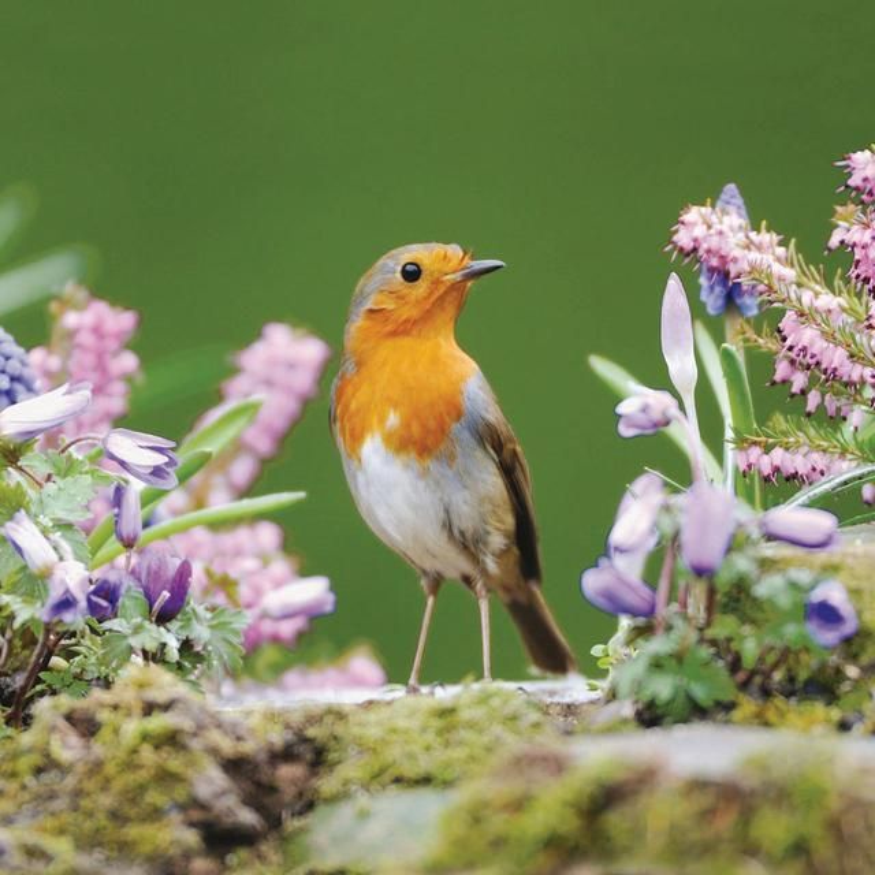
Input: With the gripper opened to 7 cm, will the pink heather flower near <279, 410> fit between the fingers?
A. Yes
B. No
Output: A. Yes
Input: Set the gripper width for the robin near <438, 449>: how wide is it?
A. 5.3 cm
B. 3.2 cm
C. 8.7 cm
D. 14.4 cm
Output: A. 5.3 cm
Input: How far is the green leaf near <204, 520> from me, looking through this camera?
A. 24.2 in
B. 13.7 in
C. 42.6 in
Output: A. 24.2 in
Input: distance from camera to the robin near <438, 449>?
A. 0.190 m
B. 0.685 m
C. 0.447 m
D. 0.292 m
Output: B. 0.685 m
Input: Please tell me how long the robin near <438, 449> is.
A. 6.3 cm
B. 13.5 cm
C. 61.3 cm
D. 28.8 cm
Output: B. 13.5 cm
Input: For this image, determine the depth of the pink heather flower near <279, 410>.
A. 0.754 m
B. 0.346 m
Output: A. 0.754 m
